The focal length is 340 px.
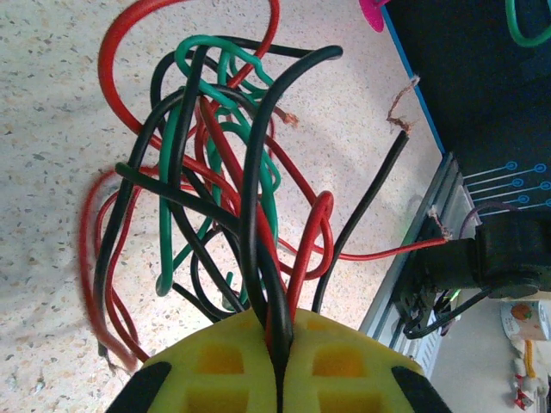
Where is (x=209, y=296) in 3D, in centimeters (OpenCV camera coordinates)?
(-4.3, 5.9, 21.7)

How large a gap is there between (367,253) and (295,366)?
1.038 feet

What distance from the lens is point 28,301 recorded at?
15.2 centimetres

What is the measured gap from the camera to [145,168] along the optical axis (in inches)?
8.04

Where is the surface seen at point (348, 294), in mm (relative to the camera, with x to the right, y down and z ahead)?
(70, 86, 324)

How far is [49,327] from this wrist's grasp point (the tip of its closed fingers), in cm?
12.6

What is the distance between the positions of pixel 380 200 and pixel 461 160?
0.36 meters

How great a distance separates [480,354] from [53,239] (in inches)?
24.61

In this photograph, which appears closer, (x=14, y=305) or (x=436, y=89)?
(x=14, y=305)

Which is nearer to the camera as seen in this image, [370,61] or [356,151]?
[356,151]

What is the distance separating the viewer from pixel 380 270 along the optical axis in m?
0.38

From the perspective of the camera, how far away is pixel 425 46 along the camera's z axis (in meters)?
0.60

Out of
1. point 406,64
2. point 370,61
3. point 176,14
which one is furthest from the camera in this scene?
point 406,64

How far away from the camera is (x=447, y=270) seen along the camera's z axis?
403mm

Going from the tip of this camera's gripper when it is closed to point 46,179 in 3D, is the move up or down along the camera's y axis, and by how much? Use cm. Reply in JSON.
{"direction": "up", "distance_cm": 4.8}

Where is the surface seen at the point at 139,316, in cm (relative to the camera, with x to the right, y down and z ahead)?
(-7.5, 6.1, 18.5)

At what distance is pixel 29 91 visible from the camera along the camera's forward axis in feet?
0.56

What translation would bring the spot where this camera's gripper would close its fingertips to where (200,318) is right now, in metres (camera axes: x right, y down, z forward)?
(-0.049, 0.037, 0.117)

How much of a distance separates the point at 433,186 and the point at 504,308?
1.062 feet

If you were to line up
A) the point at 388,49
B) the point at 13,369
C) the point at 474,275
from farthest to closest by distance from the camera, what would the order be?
the point at 388,49, the point at 474,275, the point at 13,369

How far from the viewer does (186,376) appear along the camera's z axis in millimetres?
61

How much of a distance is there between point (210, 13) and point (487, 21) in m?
0.50

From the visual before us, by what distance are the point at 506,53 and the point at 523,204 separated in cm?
28.3

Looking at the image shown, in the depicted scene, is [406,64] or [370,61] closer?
[370,61]

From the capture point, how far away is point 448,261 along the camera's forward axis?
15.88 inches

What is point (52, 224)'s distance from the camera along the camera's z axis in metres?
0.17

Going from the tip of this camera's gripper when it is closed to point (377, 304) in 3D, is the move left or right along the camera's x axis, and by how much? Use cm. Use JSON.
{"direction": "right", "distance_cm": 10.8}
